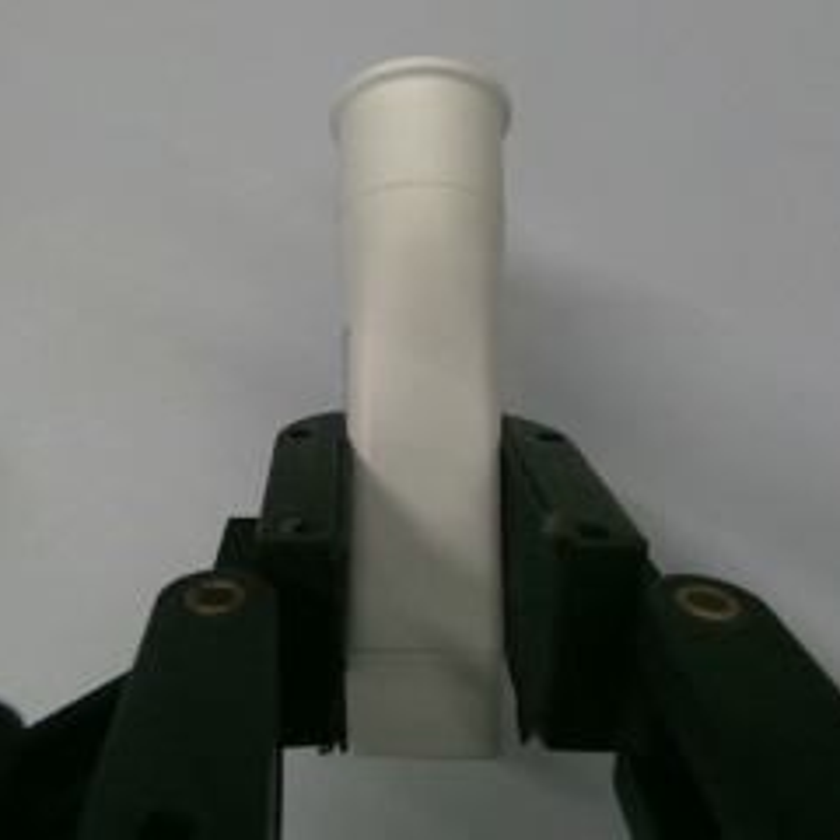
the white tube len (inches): 3.3
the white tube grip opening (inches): 0.7
